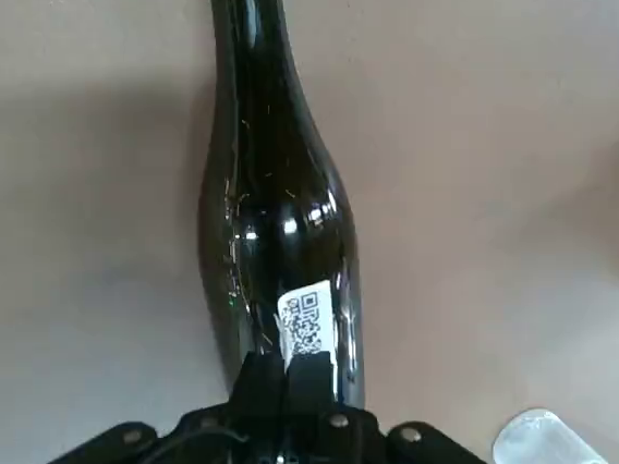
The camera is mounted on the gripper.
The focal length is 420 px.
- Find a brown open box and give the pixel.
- not found
